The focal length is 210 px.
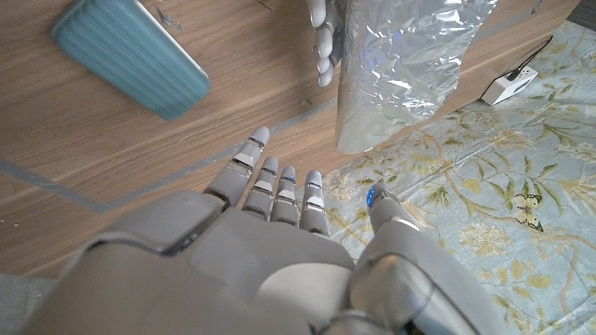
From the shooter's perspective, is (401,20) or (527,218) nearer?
(401,20)

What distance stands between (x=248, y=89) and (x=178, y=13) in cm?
12.2

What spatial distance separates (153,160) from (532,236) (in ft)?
2.53

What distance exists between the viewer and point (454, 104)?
69.9 centimetres

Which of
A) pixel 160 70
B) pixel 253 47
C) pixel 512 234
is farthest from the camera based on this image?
pixel 512 234

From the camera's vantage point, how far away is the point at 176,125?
326 mm

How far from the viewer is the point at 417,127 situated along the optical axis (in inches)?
27.35

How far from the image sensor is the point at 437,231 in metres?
0.49

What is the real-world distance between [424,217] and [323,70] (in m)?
0.46

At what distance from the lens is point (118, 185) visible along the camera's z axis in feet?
1.18

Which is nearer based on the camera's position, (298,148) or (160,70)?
(160,70)

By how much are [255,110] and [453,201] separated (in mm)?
513

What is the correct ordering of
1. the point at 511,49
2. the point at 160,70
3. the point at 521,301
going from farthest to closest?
the point at 511,49
the point at 521,301
the point at 160,70

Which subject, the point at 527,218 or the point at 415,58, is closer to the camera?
the point at 415,58

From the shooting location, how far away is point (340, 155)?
2.019 feet

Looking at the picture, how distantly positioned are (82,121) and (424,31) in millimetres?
396

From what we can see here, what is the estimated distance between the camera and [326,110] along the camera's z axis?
1.469 feet

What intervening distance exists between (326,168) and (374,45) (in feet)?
1.53

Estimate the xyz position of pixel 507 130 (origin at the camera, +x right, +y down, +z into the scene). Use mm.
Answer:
(623, -123, 623)

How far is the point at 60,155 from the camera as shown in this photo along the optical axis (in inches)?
11.25

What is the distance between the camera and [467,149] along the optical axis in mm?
601

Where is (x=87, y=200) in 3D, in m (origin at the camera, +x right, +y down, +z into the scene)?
(-0.370, 0.041, 0.356)

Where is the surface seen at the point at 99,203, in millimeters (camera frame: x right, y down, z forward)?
(-364, 48, 371)
